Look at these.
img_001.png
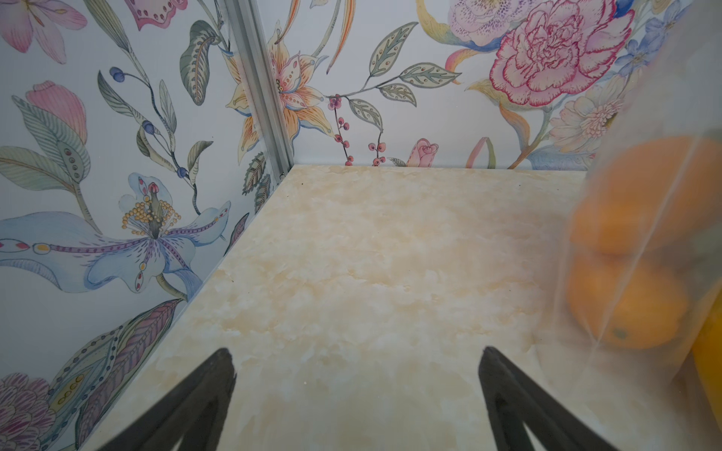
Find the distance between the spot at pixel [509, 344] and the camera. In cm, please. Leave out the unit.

21.2

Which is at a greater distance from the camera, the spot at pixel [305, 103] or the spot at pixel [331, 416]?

spot at pixel [305, 103]

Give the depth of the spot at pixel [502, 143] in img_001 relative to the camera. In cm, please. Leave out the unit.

43.1

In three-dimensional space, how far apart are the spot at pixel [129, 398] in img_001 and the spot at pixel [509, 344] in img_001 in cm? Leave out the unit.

31.2

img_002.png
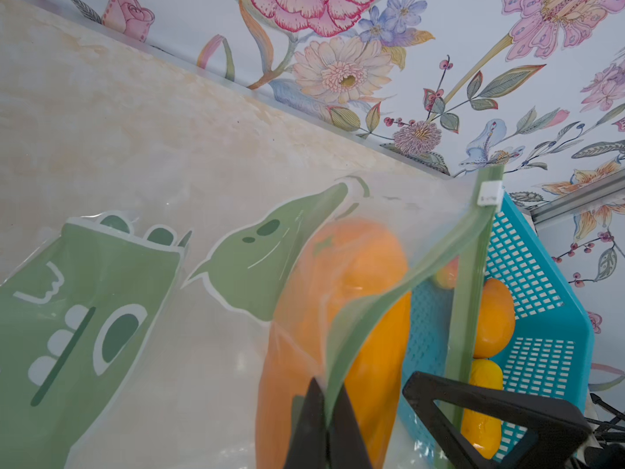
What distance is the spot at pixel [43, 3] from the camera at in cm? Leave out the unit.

33.3

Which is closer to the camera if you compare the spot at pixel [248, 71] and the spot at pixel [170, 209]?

spot at pixel [170, 209]

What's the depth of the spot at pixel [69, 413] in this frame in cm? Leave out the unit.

22.5

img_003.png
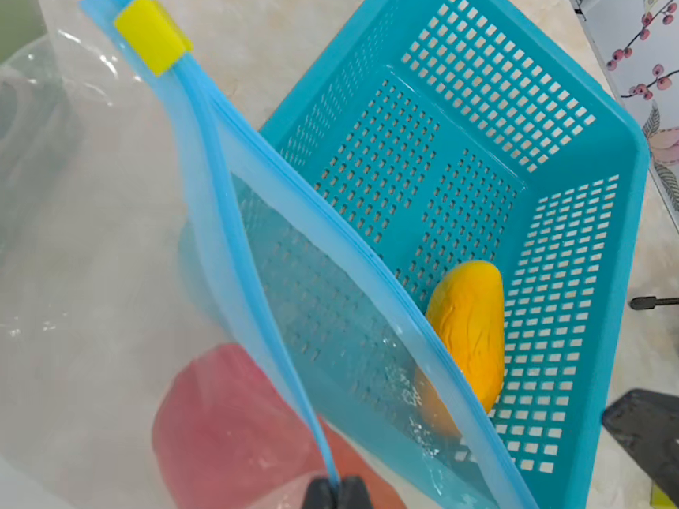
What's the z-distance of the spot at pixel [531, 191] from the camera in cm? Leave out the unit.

51.4

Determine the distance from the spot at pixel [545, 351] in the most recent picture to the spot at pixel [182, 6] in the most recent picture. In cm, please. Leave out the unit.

37.7

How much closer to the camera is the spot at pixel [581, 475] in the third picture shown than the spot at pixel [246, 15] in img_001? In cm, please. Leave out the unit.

5.9

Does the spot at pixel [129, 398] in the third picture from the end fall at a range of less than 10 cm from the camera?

no

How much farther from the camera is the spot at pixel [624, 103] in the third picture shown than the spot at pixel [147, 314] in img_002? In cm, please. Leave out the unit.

46.3

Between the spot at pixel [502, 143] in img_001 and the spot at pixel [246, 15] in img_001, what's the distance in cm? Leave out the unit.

44.6

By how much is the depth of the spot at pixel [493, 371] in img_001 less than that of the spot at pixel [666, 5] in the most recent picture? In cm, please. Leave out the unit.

57.4

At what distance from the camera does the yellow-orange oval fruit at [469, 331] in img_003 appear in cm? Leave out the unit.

37.3

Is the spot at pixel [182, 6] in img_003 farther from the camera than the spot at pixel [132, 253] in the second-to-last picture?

yes

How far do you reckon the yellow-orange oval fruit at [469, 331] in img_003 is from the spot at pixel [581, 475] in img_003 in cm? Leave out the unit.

10.3

